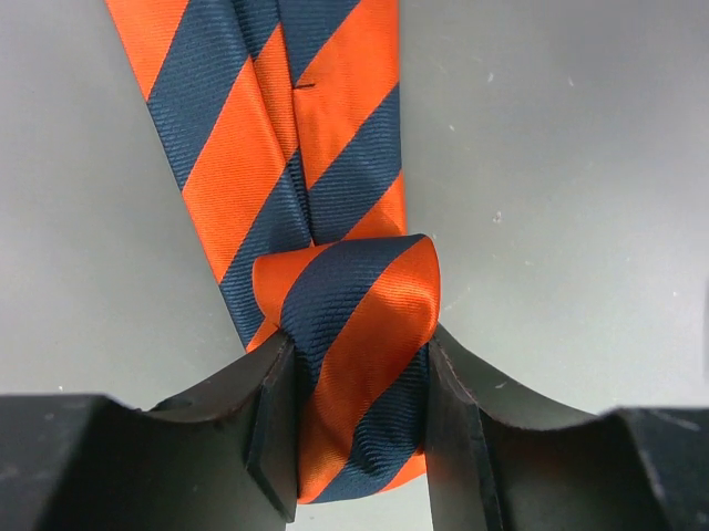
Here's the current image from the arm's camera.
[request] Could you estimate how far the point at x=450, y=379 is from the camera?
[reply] 3.4 inches.
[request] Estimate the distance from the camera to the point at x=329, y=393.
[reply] 4.5 inches.
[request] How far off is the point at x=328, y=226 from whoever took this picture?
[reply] 5.5 inches.
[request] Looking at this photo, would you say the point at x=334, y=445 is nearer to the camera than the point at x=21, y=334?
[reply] Yes.
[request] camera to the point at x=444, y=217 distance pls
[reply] 5.8 inches.
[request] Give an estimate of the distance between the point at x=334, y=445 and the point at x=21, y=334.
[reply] 4.6 inches.
